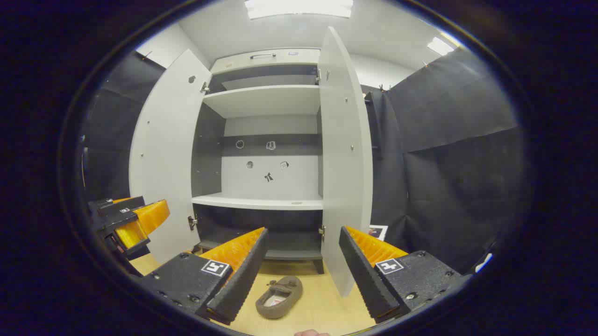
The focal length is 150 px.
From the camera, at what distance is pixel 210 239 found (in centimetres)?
45.6

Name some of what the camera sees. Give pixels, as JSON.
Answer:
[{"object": "cabinet", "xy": [257, 202]}]

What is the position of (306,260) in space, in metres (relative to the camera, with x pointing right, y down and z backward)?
(0.027, 0.423, -0.523)

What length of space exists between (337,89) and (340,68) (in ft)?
0.184

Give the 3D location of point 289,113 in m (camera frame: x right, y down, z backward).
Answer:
(-0.051, -0.325, -0.675)

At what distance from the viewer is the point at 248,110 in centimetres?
61.4

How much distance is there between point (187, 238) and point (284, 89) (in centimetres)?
68.1

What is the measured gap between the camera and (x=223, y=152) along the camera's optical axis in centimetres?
68.7

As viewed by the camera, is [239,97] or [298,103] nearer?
[239,97]

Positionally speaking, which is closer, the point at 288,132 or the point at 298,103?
the point at 298,103

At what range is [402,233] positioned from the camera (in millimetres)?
900

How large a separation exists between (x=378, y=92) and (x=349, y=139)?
48.66 inches

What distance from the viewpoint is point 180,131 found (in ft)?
1.136

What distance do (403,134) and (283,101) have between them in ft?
3.076

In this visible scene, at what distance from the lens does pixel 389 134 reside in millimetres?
954

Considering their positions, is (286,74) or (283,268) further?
(286,74)

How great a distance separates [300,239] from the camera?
0.535m

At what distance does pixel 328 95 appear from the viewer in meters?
0.338
